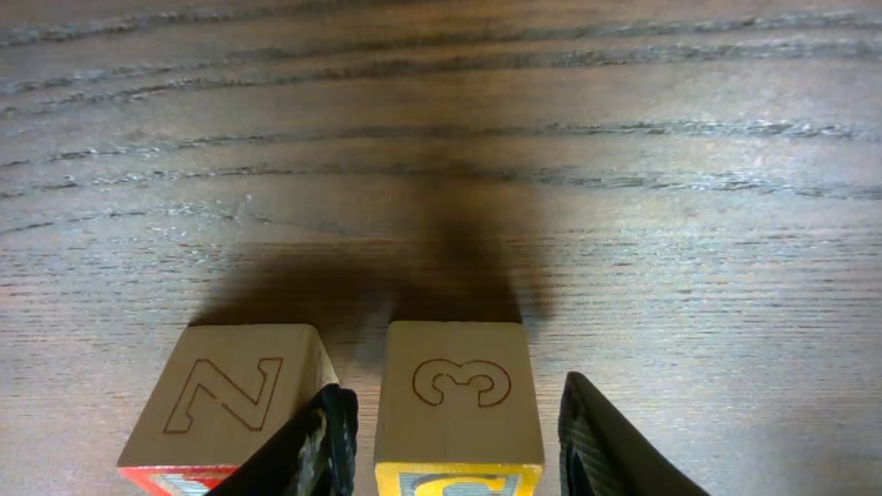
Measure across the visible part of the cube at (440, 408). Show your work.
True size ≈ 2.9 cm
Edges: (379, 408), (536, 408)
Size in pixels = 536 - 379 = 157 px
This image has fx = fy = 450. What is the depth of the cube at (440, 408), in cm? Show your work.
Depth = focal length * true size / size in pixels = 450 * 2.9 / 157 = 8.3 cm
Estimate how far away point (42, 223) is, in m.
0.079
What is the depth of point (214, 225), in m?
0.078
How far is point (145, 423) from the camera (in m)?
0.083
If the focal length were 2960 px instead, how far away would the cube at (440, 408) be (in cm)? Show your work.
Depth = focal length * true size / size in pixels = 2960 * 2.9 / 157 = 54.7 cm
